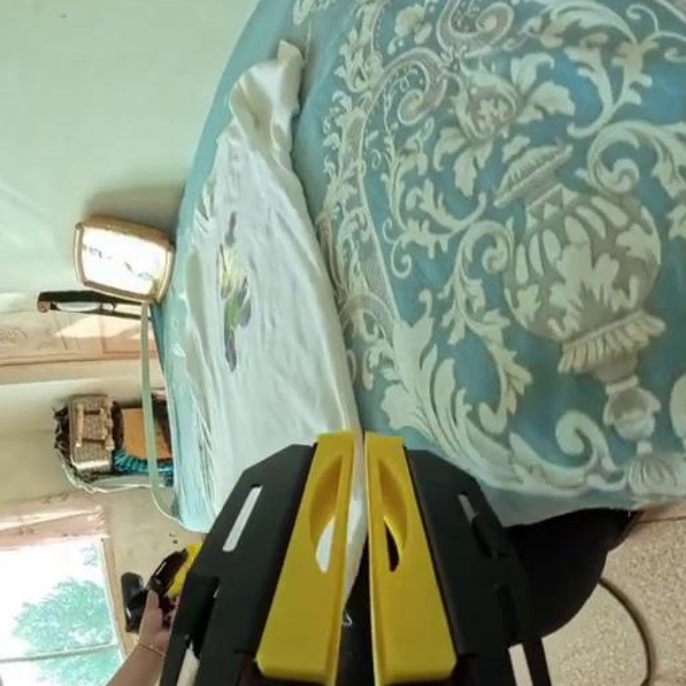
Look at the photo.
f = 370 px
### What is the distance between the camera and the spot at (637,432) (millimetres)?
119 millimetres

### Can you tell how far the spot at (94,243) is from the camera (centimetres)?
127.4 centimetres

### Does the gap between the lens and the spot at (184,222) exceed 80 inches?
no

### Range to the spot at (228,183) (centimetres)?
72.5 centimetres

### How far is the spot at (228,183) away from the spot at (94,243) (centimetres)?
90.1 centimetres

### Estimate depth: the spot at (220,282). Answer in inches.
28.9 inches

